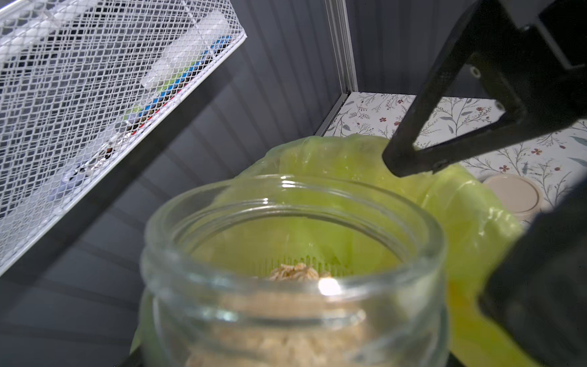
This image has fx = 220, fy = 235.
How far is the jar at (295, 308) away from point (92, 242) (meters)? 0.403
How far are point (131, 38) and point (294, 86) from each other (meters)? 0.371
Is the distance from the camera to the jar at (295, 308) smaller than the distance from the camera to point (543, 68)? Yep
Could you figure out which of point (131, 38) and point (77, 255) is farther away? point (77, 255)
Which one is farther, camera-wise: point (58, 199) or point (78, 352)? point (78, 352)
